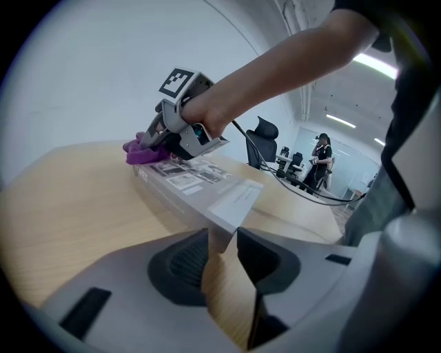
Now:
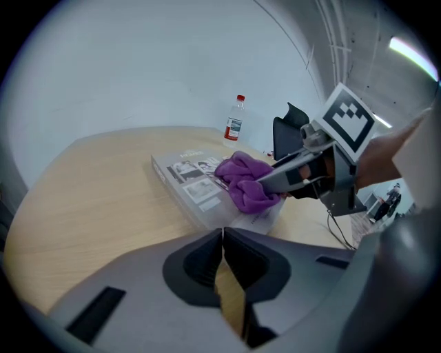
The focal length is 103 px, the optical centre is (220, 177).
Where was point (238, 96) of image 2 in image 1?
hidden
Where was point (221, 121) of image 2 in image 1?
hidden
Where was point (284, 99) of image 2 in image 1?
[255, 115]
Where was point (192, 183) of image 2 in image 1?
[175, 176]
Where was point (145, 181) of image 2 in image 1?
[126, 182]
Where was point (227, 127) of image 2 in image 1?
hidden
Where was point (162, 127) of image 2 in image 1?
hidden
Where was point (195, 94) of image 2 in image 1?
hidden
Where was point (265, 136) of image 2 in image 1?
[240, 149]
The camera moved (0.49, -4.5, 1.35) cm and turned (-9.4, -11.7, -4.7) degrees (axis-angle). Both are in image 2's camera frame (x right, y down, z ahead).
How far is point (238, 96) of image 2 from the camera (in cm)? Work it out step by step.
In image 1: hidden, so can't triangulate
Depth by eye ≈ 36.6 cm
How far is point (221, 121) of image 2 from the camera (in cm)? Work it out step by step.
In image 1: hidden, so can't triangulate
Depth by eye ≈ 85.1 cm
